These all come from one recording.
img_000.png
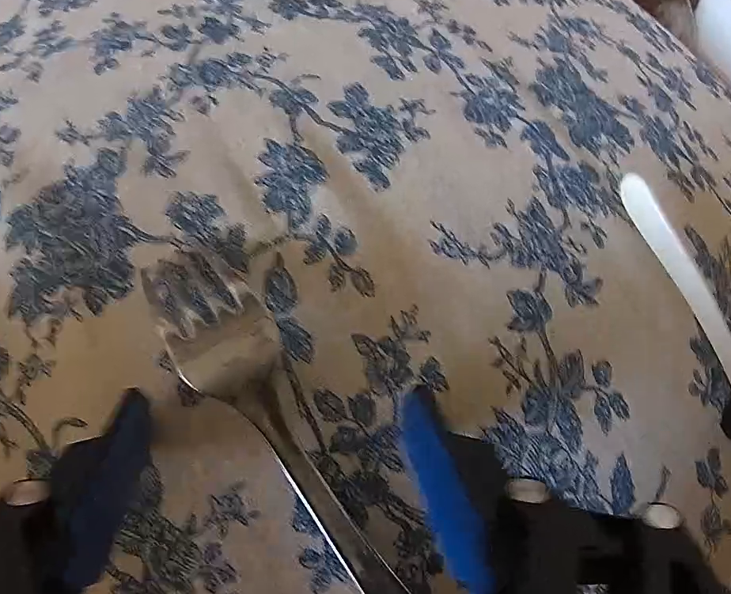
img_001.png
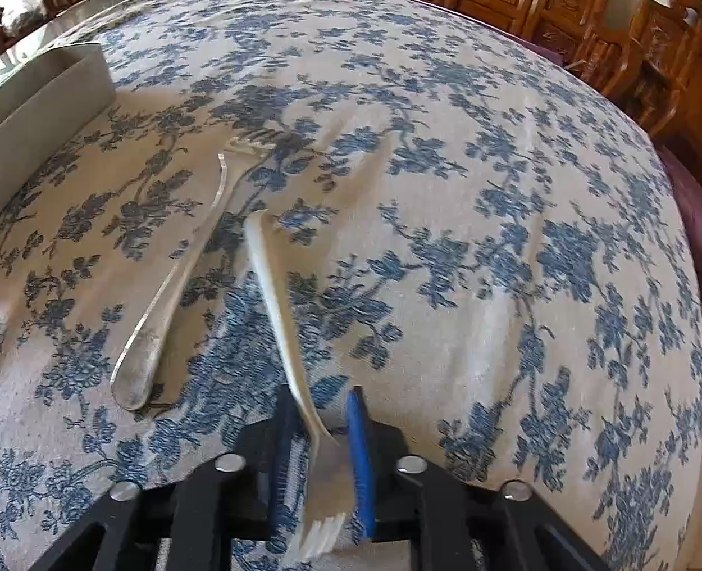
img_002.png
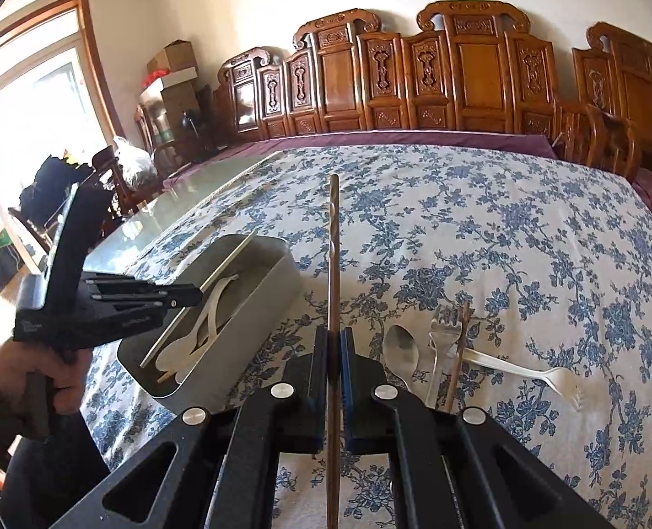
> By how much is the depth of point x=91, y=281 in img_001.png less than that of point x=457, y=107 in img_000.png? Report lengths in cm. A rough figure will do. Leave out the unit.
6
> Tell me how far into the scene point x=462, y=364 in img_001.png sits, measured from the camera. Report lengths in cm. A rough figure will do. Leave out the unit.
14
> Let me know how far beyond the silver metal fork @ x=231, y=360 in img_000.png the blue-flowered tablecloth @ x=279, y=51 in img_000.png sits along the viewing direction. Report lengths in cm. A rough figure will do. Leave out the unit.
8
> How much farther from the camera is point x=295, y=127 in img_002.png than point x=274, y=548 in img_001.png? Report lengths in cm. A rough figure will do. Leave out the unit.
140
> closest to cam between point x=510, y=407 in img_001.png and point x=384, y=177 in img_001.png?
point x=510, y=407 in img_001.png
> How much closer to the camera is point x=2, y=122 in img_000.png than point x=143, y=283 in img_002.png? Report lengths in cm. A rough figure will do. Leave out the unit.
7
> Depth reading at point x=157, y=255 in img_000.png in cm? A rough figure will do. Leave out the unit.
14
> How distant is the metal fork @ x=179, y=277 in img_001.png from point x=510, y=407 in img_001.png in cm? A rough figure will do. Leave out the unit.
16
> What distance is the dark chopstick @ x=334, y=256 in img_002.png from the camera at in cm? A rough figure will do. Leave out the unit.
14
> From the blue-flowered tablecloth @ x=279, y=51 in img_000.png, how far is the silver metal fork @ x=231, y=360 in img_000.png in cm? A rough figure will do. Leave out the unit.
15
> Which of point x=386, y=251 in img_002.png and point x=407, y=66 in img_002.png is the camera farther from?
point x=407, y=66 in img_002.png
